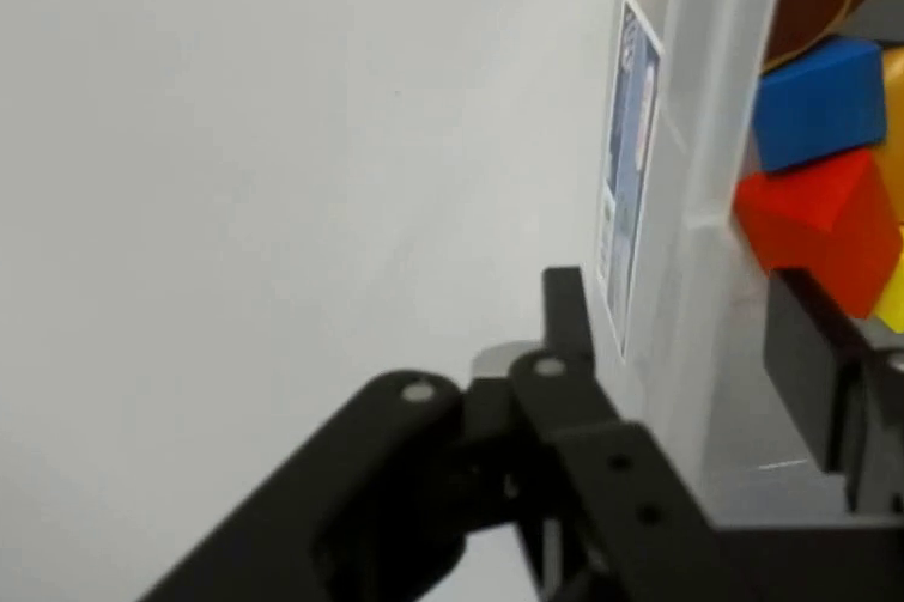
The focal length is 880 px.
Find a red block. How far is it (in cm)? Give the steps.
Position in the image: (814, 211)
Endpoints: (760, 263), (893, 215)
Size in pixels = √((893 - 760)² + (263 - 215)²) = 141 px
True size ≈ 4.1 cm
Distance = focal length × true size / size in pixels = 880 × 4.1 / 141 = 25.6 cm
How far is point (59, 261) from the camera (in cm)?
23.5
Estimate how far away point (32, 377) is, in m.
0.250
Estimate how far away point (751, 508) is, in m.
0.341
